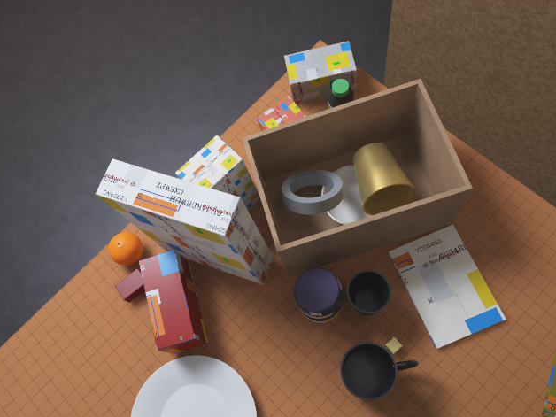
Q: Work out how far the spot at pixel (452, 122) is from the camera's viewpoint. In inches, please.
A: 57 in
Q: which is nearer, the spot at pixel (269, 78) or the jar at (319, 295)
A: the jar at (319, 295)
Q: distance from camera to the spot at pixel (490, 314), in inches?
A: 34 in
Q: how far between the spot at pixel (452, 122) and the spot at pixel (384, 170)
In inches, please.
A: 28 in
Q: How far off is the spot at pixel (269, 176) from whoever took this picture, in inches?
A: 39 in
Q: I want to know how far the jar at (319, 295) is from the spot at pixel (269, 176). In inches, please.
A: 11 in
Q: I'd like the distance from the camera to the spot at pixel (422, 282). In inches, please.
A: 35 in
